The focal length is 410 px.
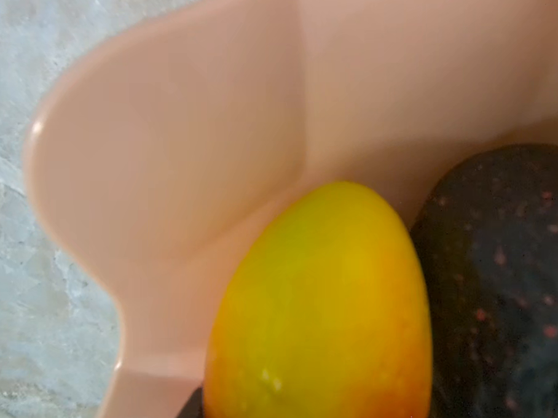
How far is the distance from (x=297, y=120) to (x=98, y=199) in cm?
3.8

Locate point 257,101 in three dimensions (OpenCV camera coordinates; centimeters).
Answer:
(-0.4, -1.8, 7.5)

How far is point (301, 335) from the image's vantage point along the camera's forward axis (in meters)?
0.072

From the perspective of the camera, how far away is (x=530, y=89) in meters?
0.084

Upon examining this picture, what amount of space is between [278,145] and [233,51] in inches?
0.95

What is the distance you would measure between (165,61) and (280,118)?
26 mm

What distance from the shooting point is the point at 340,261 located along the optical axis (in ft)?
0.247

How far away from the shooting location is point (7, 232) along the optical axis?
0.163m

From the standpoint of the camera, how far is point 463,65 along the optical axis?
0.079 meters

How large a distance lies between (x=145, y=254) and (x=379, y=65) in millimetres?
58

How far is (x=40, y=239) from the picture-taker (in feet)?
0.531

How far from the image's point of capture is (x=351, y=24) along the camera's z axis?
0.228ft

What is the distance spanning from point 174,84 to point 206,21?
0.034 ft

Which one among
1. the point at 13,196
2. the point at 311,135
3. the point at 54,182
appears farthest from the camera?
the point at 13,196

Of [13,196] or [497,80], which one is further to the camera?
[13,196]

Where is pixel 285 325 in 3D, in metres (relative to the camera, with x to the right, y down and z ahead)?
(0.001, 0.019, 0.073)

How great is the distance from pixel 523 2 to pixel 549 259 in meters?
0.044

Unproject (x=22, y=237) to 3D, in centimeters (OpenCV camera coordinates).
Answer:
(-9.4, 0.9, 16.3)

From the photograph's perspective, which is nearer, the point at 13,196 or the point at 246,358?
the point at 246,358

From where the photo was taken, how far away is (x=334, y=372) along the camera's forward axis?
2.77 inches

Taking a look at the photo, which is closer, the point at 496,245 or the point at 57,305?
the point at 496,245

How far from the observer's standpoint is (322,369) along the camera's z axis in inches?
2.78

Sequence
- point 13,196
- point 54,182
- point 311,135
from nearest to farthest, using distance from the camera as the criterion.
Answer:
point 54,182 < point 311,135 < point 13,196
